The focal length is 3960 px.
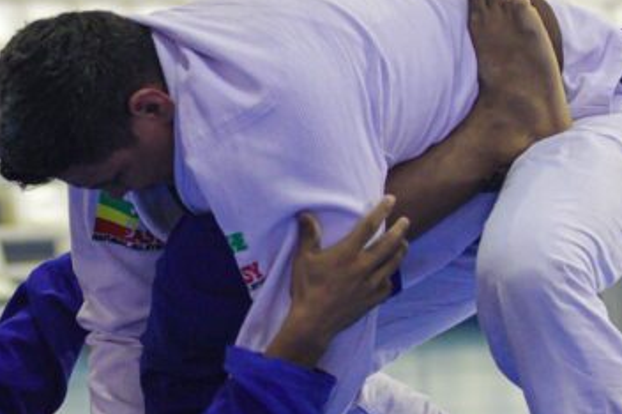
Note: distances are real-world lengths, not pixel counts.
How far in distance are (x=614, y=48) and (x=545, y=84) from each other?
32 centimetres

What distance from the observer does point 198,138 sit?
377cm

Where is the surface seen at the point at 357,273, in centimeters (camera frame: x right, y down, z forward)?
(4, 6, 369)

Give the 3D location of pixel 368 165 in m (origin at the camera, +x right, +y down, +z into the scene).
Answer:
(0.06, -0.04, 3.81)

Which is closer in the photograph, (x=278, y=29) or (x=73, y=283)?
(x=278, y=29)

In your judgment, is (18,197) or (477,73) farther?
(18,197)

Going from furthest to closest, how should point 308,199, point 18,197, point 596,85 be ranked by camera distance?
point 18,197
point 596,85
point 308,199

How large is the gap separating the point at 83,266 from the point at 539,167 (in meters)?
0.65

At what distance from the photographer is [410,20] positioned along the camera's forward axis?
164 inches

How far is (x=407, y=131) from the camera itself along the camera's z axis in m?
4.16

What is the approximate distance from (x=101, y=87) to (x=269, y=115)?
18 centimetres

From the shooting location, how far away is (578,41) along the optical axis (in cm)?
458

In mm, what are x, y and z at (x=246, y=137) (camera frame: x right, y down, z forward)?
(-61, -66, 3739)

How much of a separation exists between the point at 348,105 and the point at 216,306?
0.47 m

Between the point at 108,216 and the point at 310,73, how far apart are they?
766 millimetres

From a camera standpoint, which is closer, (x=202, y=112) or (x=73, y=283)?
(x=202, y=112)

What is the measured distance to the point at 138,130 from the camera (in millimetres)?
3828

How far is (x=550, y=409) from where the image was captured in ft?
13.0

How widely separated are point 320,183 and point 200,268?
1.52 feet

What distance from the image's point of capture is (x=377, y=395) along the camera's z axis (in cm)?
479

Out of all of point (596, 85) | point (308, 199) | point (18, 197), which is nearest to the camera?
point (308, 199)

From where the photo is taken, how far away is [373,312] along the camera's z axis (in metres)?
3.93

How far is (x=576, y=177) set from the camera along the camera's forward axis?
417 cm
